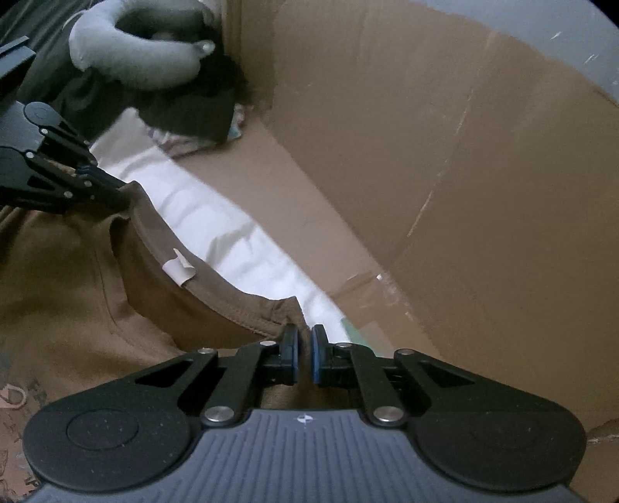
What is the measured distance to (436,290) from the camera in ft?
0.657

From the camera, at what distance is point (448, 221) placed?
0.570 feet

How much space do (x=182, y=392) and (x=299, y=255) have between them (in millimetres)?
200

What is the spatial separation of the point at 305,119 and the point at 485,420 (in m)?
0.322

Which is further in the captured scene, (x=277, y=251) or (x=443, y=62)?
(x=277, y=251)

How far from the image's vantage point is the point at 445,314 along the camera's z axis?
0.196 metres

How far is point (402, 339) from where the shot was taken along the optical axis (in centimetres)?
21.6

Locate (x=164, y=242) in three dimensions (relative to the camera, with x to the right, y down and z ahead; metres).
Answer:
(-0.111, -0.020, 0.209)

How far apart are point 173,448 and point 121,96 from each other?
39.2cm

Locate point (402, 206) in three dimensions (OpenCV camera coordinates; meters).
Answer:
(0.072, -0.047, 0.210)

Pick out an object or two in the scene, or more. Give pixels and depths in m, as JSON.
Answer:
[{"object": "grey neck pillow", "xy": [128, 58], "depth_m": 0.242}]

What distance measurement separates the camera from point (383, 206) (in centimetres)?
23.1

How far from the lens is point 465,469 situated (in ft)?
0.115

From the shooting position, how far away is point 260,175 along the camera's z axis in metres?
0.322

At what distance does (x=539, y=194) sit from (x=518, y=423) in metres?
0.118

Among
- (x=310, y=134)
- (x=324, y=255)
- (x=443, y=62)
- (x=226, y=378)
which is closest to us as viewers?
(x=226, y=378)

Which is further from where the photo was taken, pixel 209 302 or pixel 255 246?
pixel 255 246

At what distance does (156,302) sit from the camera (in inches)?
7.28
